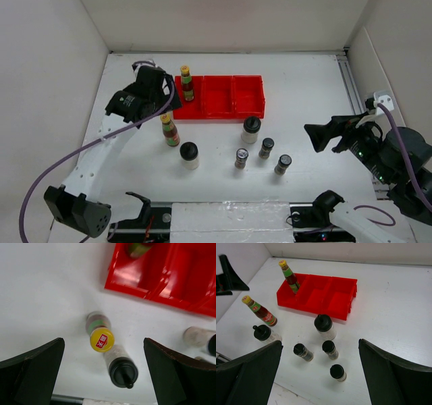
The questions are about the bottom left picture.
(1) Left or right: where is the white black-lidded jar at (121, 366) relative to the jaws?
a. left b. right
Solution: b
